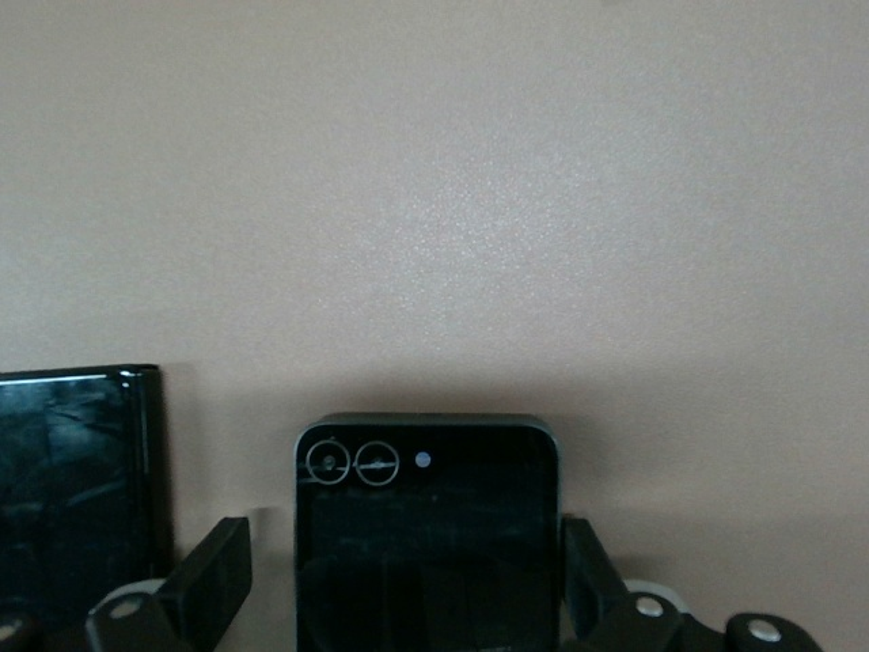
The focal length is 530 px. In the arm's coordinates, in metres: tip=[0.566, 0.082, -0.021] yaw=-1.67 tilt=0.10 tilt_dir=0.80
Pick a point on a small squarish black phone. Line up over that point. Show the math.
Small squarish black phone: pixel (428, 524)
Going straight down, the gripper lands at: (405, 530)
Error right in the picture ≈ 0.011 m
Error up in the picture ≈ 0.015 m
Picture right, in the arm's axes = (cos(yaw), sin(yaw)) = (cos(-1.67), sin(-1.67)) = (-0.099, -0.995)
Picture up, in the arm's axes = (-sin(yaw), cos(yaw)) = (0.995, -0.099)
Move = error right × picture right + error up × picture up = 0.011 × (-0.099, -0.995) + 0.015 × (0.995, -0.099) = (0.014, -0.012) m
Target = tip + move = (0.566, 0.082) + (0.014, -0.012) = (0.580, 0.070) m
Distance to move = √(0.014² + (-0.012)²) = 0.018 m
Lined up before the move (within 0.02 m)? 0.018 < 0.02, so yes
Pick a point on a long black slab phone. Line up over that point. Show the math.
Long black slab phone: pixel (75, 497)
Going straight down, the gripper lands at: (405, 530)
Error right in the picture ≈ -0.092 m
Error up in the picture ≈ 0.017 m
Picture right, in the arm's axes = (cos(yaw), sin(yaw)) = (cos(-1.67), sin(-1.67)) = (-0.099, -0.995)
Picture up, in the arm's axes = (-sin(yaw), cos(yaw)) = (0.995, -0.099)
Move = error right × picture right + error up × picture up = -0.092 × (-0.099, -0.995) + 0.017 × (0.995, -0.099) = (0.026, 0.090) m
Target = tip + move = (0.566, 0.082) + (0.026, 0.090) = (0.592, 0.172) m
Distance to move = √(0.026² + 0.090²) = 0.094 m
Lined up before the move (within 0.02 m)? 0.094 ≥ 0.02, so no
